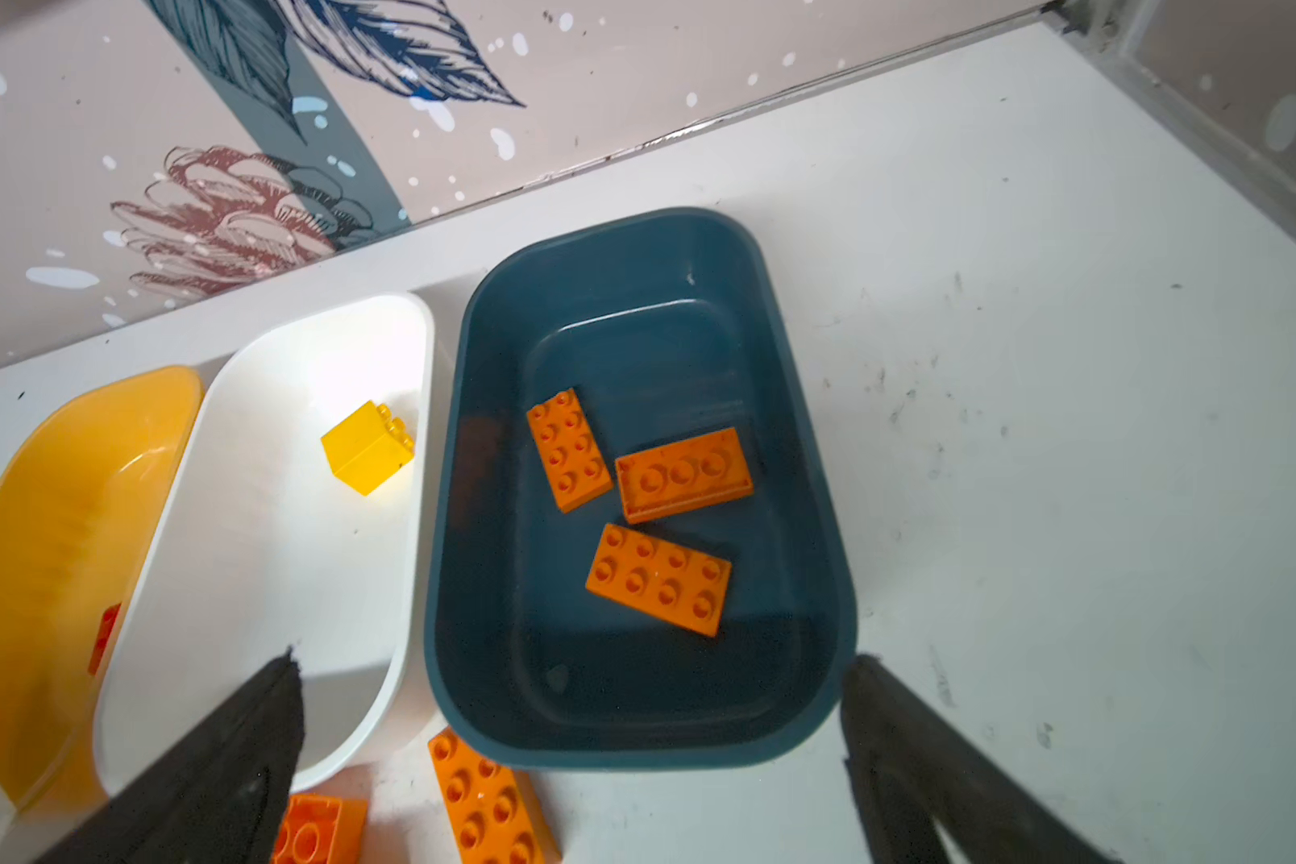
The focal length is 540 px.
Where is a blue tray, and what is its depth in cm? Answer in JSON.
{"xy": [638, 751], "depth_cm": 17.8}
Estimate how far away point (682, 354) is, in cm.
32.5
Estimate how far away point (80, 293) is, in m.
0.570
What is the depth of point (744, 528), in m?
0.263
